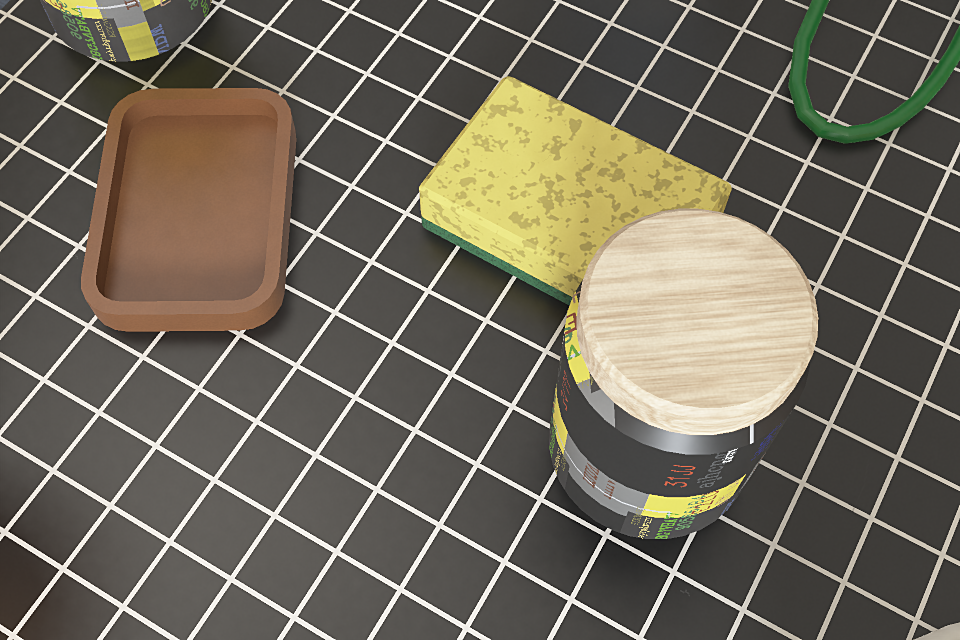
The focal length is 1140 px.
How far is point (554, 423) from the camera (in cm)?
35.6
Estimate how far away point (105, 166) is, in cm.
42.2
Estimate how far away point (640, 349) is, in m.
0.29
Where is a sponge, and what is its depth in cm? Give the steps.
Location: (551, 187)
Opposite edges: (530, 284), (608, 124)
Size in pixels = √((608 − 530)² + (284 − 124)²) = 178 px
Real size ≈ 6.5 cm
Distance = focal length × real size ÷ size in pixels = 1140 × 6.5 ÷ 178 = 41.6 cm
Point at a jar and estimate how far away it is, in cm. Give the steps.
Location: (678, 370)
Opposite edges: (566, 319), (781, 426)
Size in pixels = √((781 − 566)² + (426 − 319)²) = 240 px
Real size ≈ 6.4 cm
Distance = focal length × real size ÷ size in pixels = 1140 × 6.4 ÷ 240 = 30.4 cm
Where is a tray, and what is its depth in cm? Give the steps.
Location: (192, 211)
Opposite edges: (94, 202), (289, 217)
Size in pixels = √((289 − 94)² + (217 − 202)²) = 196 px
Real size ≈ 7.2 cm
Distance = focal length × real size ÷ size in pixels = 1140 × 7.2 ÷ 196 = 41.9 cm
